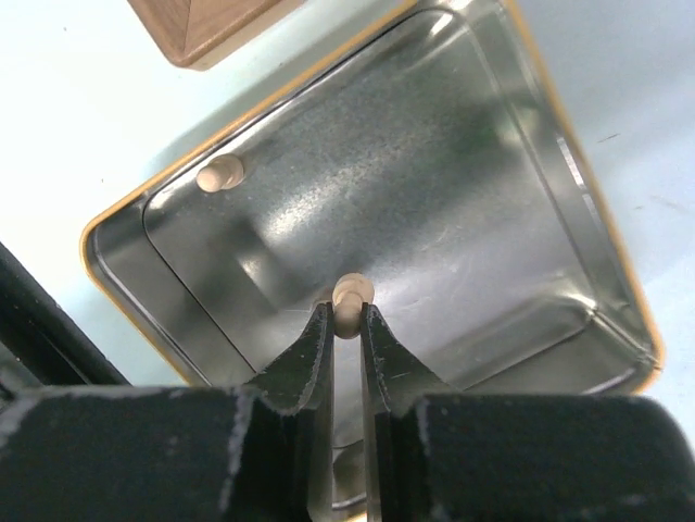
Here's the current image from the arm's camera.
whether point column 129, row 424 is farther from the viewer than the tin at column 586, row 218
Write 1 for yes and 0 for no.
0

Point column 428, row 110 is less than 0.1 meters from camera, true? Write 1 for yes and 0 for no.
0

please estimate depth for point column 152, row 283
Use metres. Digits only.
0.198

